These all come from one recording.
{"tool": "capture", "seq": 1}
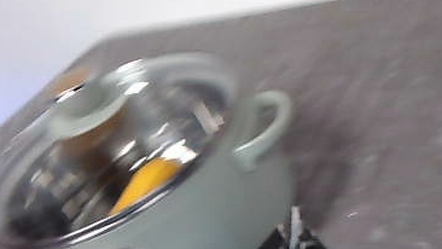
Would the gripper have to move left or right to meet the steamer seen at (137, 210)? Left
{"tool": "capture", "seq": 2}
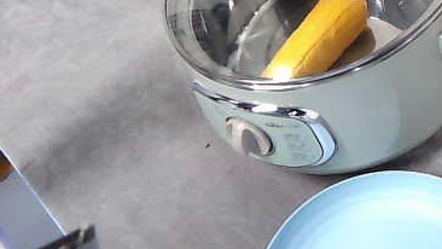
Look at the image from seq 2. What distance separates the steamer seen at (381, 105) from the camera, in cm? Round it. 38 centimetres
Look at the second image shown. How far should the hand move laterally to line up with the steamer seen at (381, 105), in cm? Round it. Right: 6 centimetres
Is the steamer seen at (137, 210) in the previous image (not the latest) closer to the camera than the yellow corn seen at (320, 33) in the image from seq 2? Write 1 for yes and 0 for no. 1
